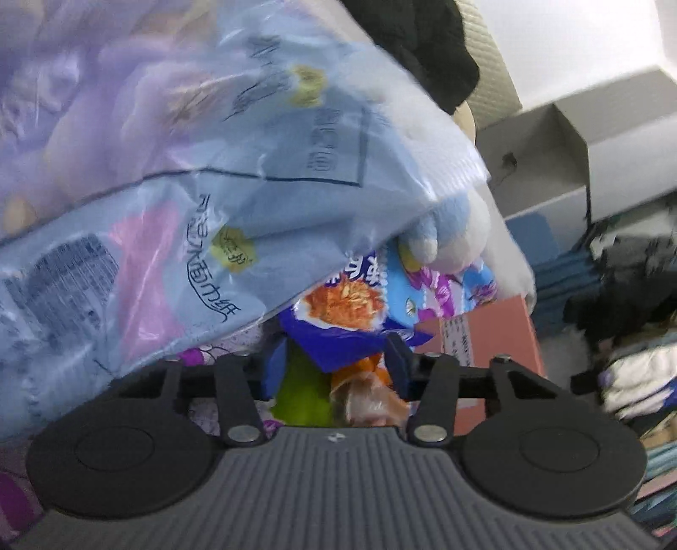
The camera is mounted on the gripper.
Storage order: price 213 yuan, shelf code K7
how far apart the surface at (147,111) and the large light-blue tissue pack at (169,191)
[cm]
3.7

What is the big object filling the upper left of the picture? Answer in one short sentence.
It is a light-blue plastic pack with Chinese writing on it.

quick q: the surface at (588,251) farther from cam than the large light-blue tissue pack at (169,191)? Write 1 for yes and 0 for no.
1

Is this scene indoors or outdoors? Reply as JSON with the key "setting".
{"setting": "indoors"}

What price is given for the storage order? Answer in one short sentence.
The price is 213 yuan.

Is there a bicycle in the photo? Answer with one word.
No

